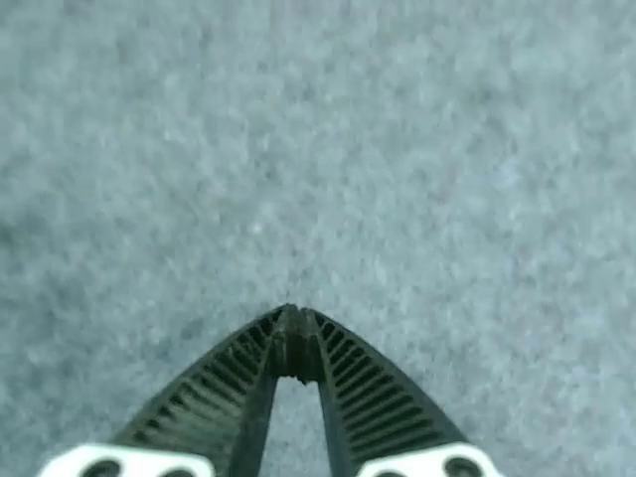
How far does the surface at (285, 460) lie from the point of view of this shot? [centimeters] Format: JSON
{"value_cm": 13.5}
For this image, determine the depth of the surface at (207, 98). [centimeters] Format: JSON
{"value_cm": 15.3}
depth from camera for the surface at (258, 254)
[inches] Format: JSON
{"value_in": 5.6}
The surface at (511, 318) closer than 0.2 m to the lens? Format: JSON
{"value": true}
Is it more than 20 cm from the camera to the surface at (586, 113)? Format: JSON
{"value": false}
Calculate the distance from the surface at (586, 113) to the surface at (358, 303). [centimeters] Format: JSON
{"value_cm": 9.2}
